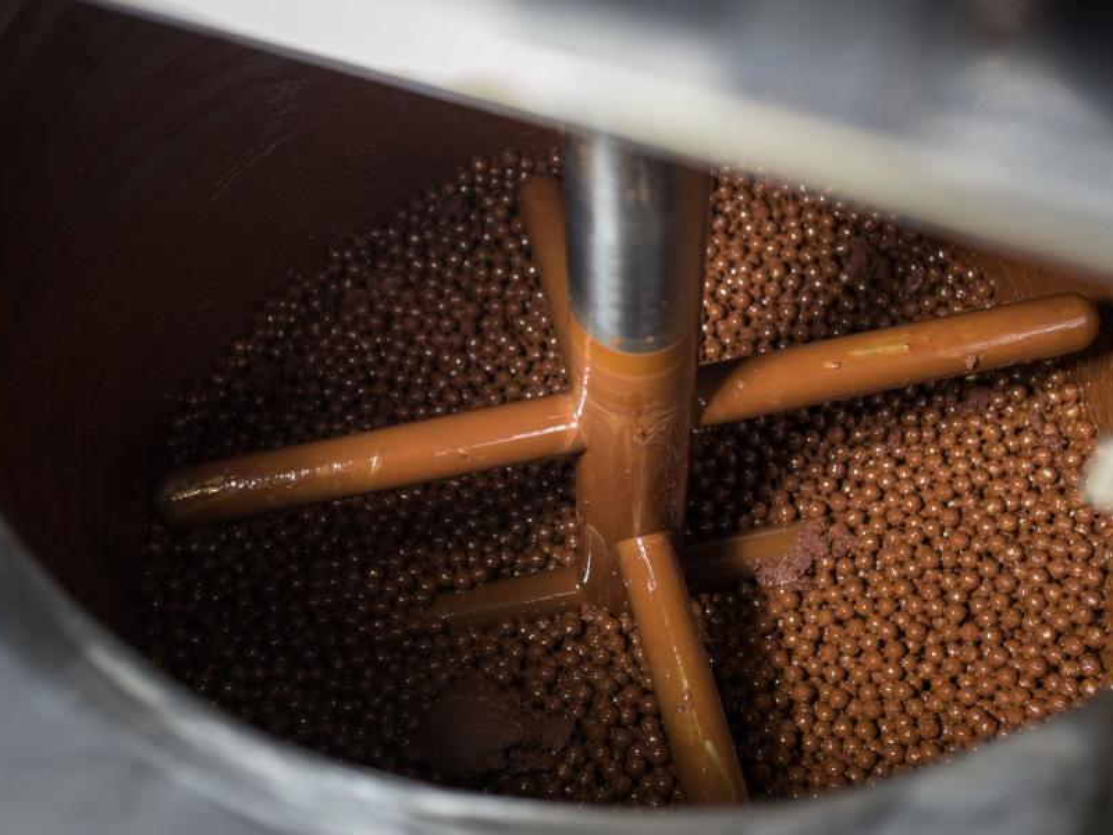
(1) how long the caramel-coated paddle arm at [370, 462] in real life
No need to be exact.
Solution: I'd say 165mm.
(2) Looking at this photo, what's the depth of the chocolate-coated stirring blade at [632, 422]? No need to be exact.
Solution: Close to 703mm.
